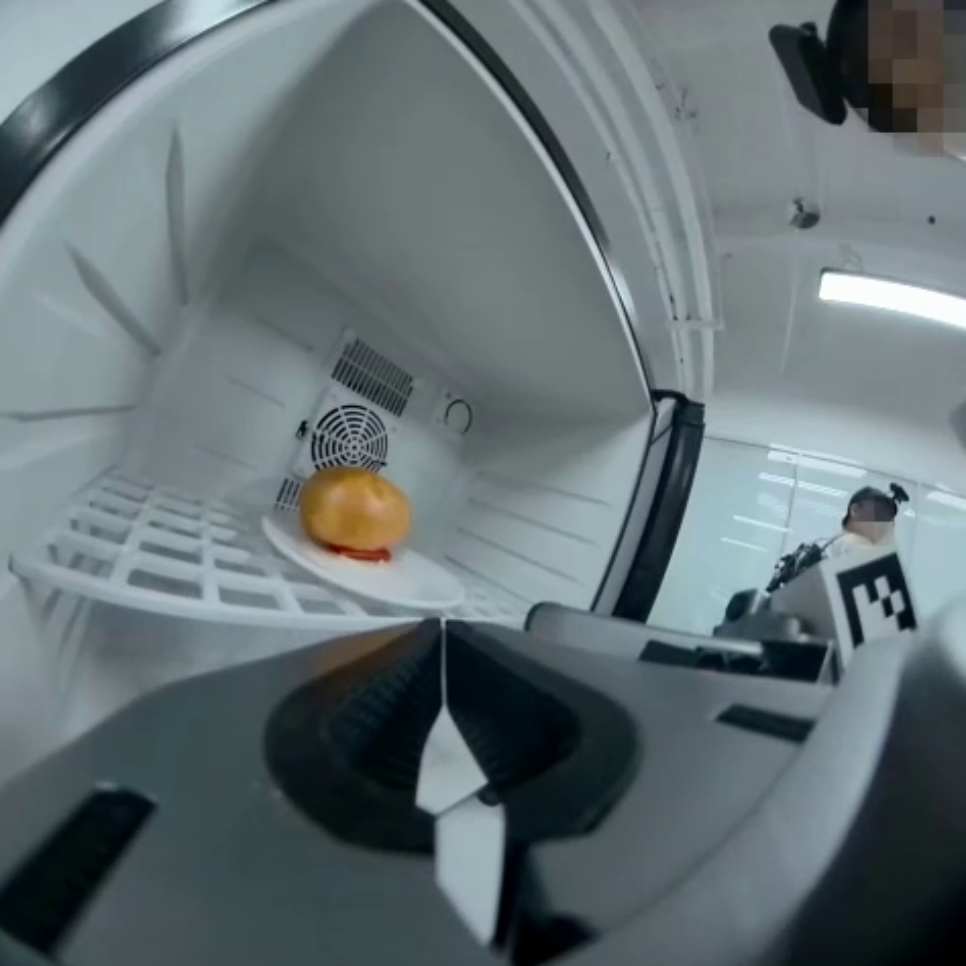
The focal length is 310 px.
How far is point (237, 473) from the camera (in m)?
0.227
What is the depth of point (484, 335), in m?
0.265
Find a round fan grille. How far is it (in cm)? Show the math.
Position in the image: (351, 437)
Edges: (312, 437), (386, 437)
Apparent span = 386 - 312 = 74 px
True span: about 7.4 cm
Depth = focal length * true span / apparent span = 310 * 7.4 / 74 = 31.0 cm
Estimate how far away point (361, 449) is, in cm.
29.9
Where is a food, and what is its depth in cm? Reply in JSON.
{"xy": [355, 512], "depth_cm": 19.3}
